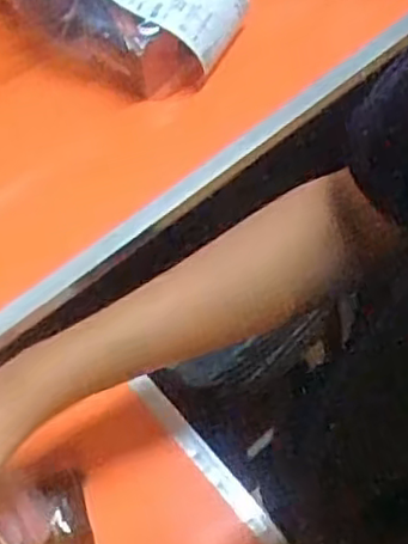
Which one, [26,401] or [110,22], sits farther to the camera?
[110,22]

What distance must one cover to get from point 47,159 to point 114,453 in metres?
0.26

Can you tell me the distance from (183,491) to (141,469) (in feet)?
0.12

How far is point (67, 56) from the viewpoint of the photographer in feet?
2.13

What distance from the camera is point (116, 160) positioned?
72.7 centimetres

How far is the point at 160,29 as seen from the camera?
0.62 metres

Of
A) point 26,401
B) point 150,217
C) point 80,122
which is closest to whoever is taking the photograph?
point 26,401

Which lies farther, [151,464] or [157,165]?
[157,165]

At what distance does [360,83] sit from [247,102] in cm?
11.8

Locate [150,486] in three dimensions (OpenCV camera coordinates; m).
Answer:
(-0.040, 0.161, 0.607)

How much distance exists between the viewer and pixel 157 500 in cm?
60.2

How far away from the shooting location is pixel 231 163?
0.63 metres

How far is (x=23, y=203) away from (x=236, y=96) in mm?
218

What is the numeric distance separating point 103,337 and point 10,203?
11.44 inches

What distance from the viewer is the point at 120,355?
1.528 ft

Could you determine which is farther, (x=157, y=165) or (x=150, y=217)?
(x=157, y=165)

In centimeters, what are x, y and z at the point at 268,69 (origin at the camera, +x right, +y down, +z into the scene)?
(6.0, -18.9, 75.1)

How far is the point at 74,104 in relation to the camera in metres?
0.68

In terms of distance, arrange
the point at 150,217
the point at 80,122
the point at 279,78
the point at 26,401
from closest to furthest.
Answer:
the point at 26,401, the point at 150,217, the point at 80,122, the point at 279,78

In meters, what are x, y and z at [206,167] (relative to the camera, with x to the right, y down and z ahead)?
(0.002, -0.080, 0.618)

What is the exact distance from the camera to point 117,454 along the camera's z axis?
2.042ft

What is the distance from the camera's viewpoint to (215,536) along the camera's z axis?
59.0 cm

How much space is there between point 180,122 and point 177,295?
0.989 feet
